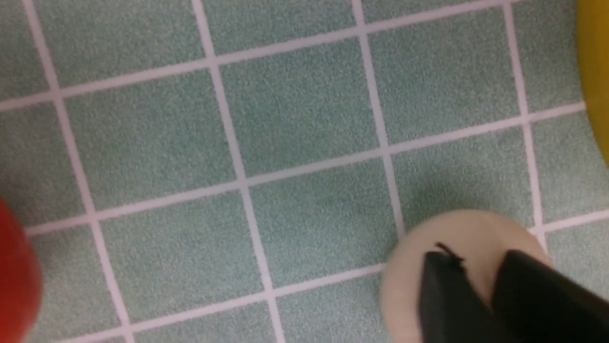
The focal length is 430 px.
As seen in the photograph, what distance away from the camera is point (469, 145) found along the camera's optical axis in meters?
0.14

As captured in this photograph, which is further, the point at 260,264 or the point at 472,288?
the point at 260,264

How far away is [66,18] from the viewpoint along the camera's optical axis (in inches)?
5.13

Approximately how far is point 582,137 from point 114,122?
155 millimetres

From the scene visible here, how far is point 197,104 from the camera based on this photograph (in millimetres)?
136

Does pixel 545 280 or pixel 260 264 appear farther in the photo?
pixel 260 264

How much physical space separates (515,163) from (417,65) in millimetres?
48

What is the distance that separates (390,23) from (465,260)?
0.08 metres

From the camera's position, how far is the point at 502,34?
0.463ft

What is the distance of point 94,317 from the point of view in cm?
14.3

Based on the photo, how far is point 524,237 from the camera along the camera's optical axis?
12.5 centimetres

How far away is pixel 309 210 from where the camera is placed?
0.14 meters

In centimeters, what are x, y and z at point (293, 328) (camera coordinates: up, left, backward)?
(-5.3, 0.5, -14.9)

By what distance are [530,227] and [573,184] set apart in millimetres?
21

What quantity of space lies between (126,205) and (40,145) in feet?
0.10

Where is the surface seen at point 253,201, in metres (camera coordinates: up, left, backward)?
(-0.008, 0.018, -0.142)

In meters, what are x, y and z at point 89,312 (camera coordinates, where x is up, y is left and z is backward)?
(-0.045, 0.072, -0.142)

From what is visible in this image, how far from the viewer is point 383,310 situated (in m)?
0.13

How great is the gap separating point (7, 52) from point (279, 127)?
0.09 metres

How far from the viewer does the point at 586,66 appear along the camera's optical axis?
0.461 ft

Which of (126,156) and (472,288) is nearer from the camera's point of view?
(472,288)
